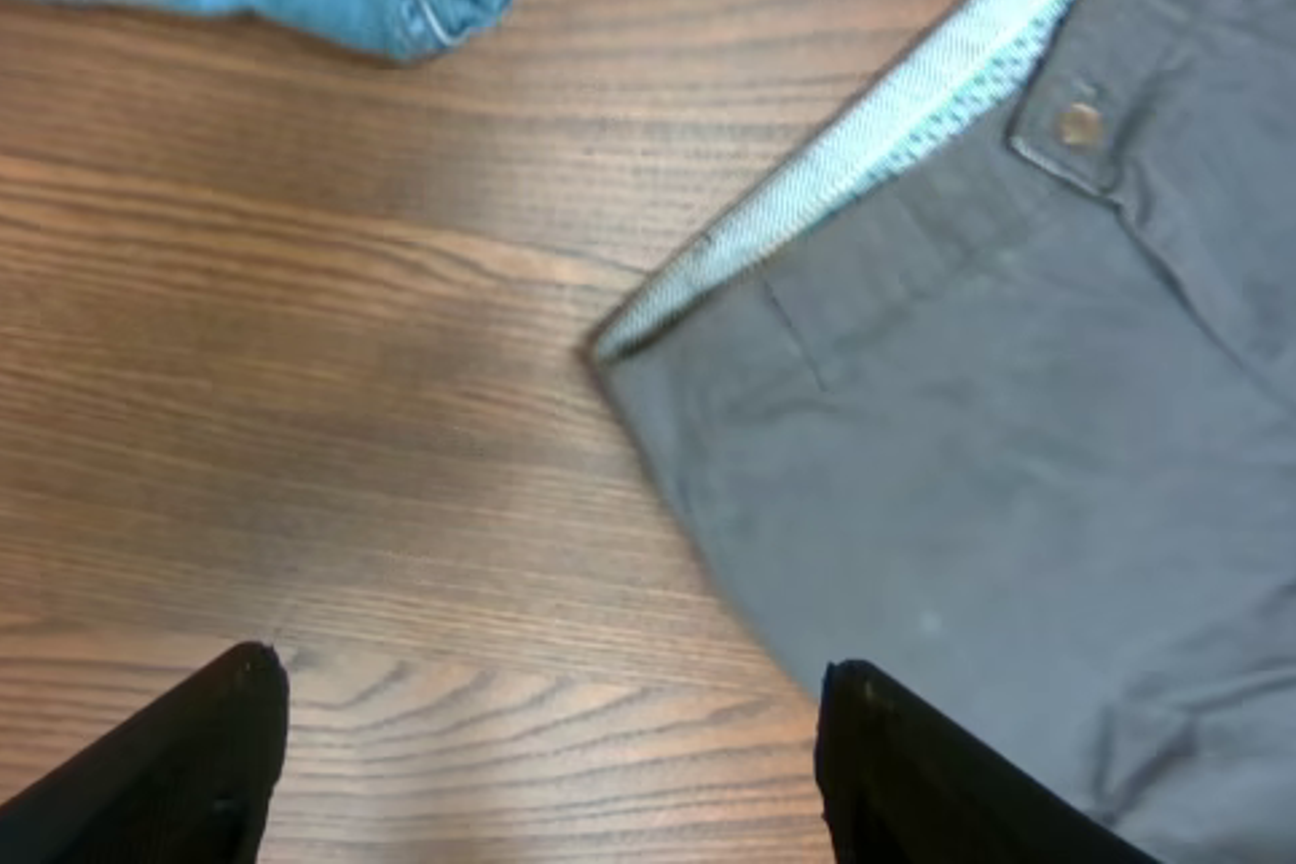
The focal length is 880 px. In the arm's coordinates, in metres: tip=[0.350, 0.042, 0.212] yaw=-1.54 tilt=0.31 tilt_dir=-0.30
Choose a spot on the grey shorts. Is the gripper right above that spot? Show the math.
Grey shorts: at (1012, 368)
Spot straight below the gripper: (491, 374)
Offset right in the picture ≈ 0.199 m
Offset up in the picture ≈ 0.001 m
Picture right, in the arm's axes = (cos(yaw), sin(yaw)) = (cos(-1.54), sin(-1.54)) = (0.031, -1.000)
Picture up, in the arm's axes = (-sin(yaw), cos(yaw)) = (1.000, 0.031)
Move = offset right × picture right + offset up × picture up = 0.199 × (0.031, -1.000) + 0.001 × (1.000, 0.031) = (0.007, -0.199) m
Target = tip + move = (0.350, 0.042) + (0.007, -0.199) = (0.357, -0.157) m
Length of the move = √(0.007² + (-0.199)²) = 0.199 m
Lined up (within 0.02 m)? 0.199 ≥ 0.02, so no
